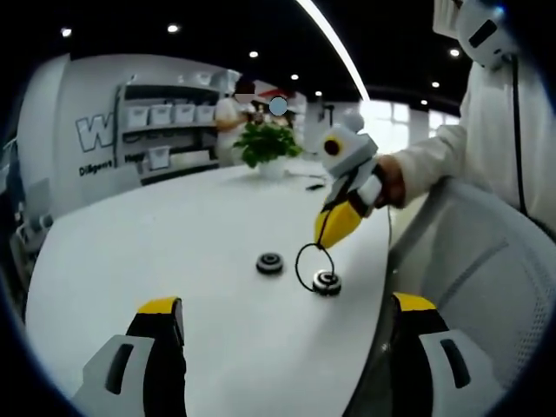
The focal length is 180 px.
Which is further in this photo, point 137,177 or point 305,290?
point 137,177

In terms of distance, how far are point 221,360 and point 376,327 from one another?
196 millimetres

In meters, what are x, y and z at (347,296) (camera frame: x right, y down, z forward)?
(0.092, 0.121, 0.235)

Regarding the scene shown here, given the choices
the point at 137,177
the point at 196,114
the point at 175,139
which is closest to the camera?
the point at 137,177

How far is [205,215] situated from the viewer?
1.620ft

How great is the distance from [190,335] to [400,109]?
5.67 meters

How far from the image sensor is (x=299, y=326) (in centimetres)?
19.1

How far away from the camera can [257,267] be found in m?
0.28

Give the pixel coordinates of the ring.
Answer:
(307,264)

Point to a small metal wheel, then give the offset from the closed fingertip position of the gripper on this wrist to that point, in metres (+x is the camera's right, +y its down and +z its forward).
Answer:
(327, 282), offset (0.058, 0.039, 0.125)

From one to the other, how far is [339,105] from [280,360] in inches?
224.51

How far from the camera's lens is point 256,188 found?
30.82 inches

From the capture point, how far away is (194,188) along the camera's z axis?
77.7 cm

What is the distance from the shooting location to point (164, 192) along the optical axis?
726mm

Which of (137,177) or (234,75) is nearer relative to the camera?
(137,177)

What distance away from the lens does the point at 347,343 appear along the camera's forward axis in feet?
0.53

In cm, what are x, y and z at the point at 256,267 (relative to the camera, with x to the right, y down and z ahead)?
(-4.2, 8.7, 28.6)

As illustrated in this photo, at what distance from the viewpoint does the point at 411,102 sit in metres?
3.43

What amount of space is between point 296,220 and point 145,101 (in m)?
2.70
